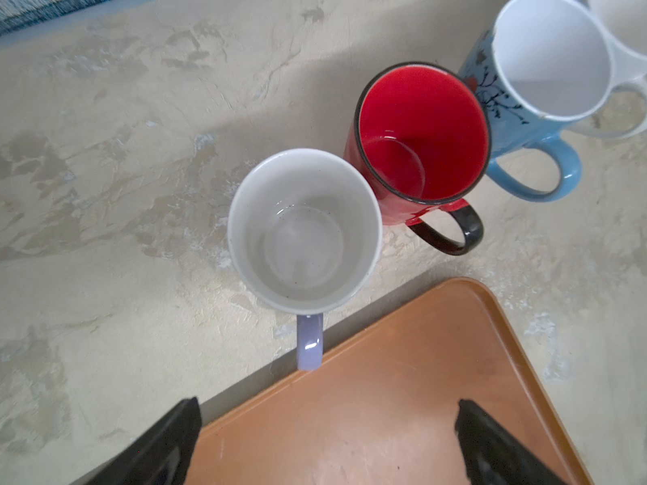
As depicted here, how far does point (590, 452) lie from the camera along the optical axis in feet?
0.777

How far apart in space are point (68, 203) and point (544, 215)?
425 mm

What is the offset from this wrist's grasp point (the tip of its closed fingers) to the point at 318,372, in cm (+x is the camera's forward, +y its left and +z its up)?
(12.6, 0.5, -4.9)

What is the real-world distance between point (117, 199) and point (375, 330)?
237 mm

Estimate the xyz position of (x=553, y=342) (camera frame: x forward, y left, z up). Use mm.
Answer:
(246, -209, -84)

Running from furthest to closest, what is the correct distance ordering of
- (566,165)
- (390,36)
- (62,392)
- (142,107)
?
(390,36) → (142,107) → (62,392) → (566,165)

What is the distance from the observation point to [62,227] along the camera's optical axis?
8.72 inches

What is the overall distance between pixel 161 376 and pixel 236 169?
166 mm

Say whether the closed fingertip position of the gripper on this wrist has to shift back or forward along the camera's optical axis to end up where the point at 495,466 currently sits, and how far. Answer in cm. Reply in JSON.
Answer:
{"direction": "back", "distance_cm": 2.1}

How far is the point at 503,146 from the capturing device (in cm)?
18.9

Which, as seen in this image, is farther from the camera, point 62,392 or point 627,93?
point 627,93

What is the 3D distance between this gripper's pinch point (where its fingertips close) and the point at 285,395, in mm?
141

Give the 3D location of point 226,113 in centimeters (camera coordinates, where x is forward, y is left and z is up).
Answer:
(24.5, 8.7, 11.0)

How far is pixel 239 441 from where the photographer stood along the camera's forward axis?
8.29 inches

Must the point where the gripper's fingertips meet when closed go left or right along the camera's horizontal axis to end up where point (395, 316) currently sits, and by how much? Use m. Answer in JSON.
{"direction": "right", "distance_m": 0.061}

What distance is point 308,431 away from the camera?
21.6cm

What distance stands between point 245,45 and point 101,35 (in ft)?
0.419

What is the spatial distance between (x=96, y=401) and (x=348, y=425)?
0.627 ft

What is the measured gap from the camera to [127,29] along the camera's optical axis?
247mm

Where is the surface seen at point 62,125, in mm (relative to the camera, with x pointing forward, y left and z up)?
(231, 222, 94)

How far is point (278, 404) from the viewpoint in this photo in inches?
8.51

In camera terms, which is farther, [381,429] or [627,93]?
[627,93]

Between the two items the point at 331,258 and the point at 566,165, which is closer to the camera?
the point at 566,165

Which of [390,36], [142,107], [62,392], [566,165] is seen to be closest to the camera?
[566,165]

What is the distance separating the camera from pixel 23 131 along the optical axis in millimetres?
228

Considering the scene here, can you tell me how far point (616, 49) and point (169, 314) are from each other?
35.6cm

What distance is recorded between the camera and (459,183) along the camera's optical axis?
0.181m
